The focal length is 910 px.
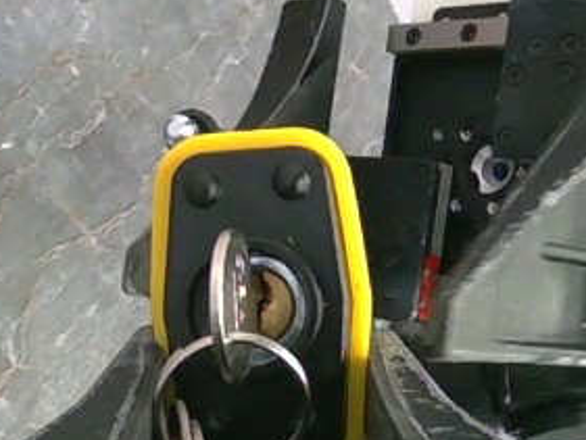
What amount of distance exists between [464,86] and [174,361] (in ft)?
0.630

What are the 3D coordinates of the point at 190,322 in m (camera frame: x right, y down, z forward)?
(-0.014, 0.014, 0.123)

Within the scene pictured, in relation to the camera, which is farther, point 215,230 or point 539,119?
point 539,119

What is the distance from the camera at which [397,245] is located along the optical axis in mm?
272

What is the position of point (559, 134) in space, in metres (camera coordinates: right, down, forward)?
(0.060, -0.019, 0.206)

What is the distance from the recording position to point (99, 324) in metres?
0.376

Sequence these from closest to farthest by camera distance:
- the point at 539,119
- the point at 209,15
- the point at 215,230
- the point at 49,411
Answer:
the point at 215,230
the point at 539,119
the point at 49,411
the point at 209,15

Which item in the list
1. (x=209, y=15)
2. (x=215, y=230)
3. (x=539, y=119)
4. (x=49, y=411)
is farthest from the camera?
(x=209, y=15)

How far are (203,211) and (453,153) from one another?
16.8 cm

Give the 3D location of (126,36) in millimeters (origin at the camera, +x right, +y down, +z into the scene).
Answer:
(-82, -90, 443)

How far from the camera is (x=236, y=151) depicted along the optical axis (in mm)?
127

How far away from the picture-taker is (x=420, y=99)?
0.293 m

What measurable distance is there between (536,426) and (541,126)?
0.268 meters

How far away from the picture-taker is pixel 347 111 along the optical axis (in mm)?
606

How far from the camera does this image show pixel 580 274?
206 mm

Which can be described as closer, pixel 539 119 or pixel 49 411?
pixel 539 119

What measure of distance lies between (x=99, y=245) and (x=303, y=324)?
28.3cm

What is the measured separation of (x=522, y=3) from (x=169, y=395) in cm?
18.3

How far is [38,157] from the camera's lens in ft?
1.231

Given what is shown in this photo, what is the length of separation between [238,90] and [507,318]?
1.134ft

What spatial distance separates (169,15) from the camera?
1.557ft

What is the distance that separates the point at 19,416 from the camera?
1.091 feet
